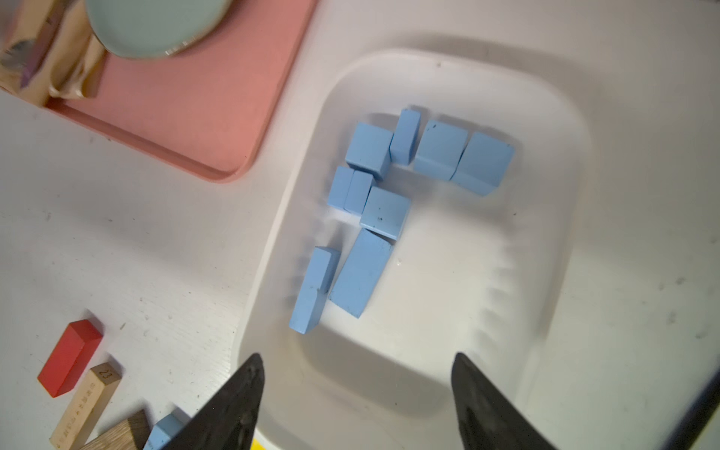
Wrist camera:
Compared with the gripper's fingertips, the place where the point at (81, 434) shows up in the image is lower.
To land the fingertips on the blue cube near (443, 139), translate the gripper 60 mm to the right, 56 mm up and 125 mm forward.
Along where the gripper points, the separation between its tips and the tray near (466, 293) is 91 mm.
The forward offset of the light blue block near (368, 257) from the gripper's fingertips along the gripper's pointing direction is 104 mm.
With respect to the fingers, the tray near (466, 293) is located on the right.
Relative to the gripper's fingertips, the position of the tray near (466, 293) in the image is higher.
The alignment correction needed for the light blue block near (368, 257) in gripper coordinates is 7 mm to the right and 24 mm down.
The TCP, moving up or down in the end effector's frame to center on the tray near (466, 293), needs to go 46 mm down.
